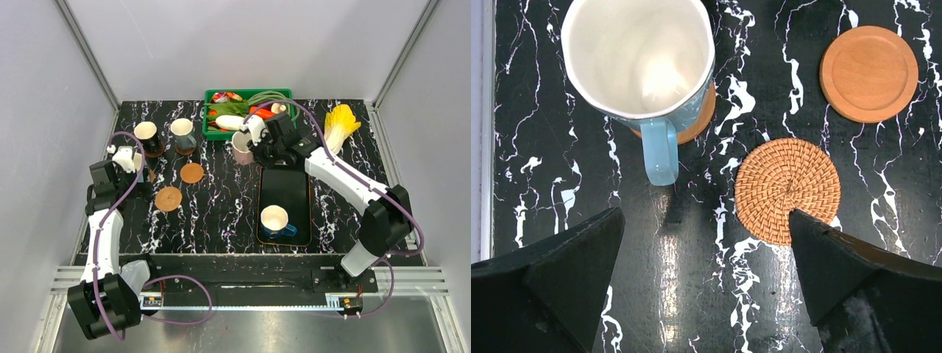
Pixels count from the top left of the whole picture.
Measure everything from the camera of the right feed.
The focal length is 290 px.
Prompt: i wonder if the wooden coaster at (868, 72) is wider than 50 millimeters
Yes or no?
Response: yes

Prompt: Checking: how far is the wooden coaster at (868, 72) from my camera right now (millimetres)? Number only.
Response: 264

